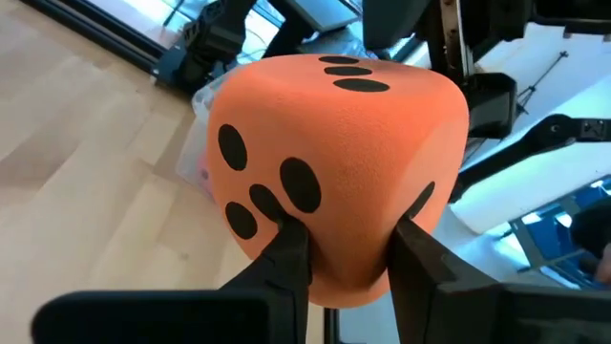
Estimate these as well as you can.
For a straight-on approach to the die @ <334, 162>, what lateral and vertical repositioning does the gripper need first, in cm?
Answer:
Aligning the claw with the die @ <334, 162> in the end effector's frame takes 0.3 cm left and 2.9 cm up.
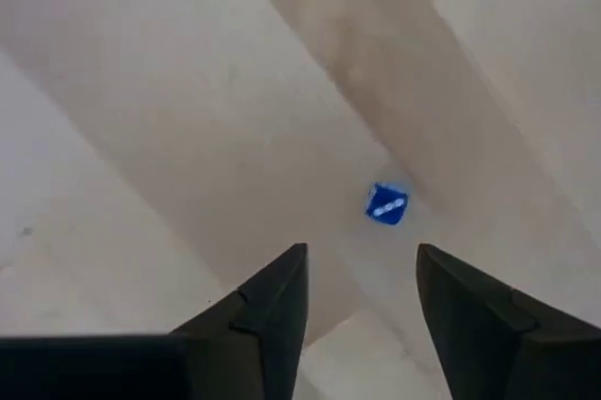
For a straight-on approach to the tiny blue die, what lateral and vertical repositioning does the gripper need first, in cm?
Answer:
Aligning the claw with the tiny blue die in the end effector's frame takes 1.1 cm right and 0.1 cm up.
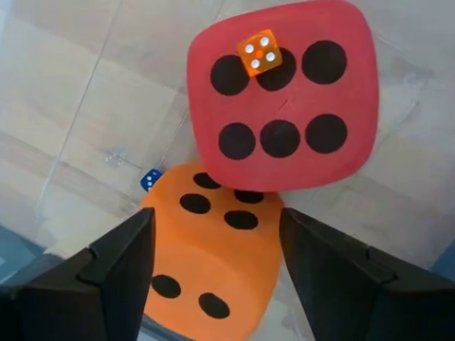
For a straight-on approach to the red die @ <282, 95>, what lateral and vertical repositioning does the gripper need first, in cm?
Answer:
Aligning the claw with the red die @ <282, 95> in the end effector's frame takes 2.7 cm right and 3.9 cm up.
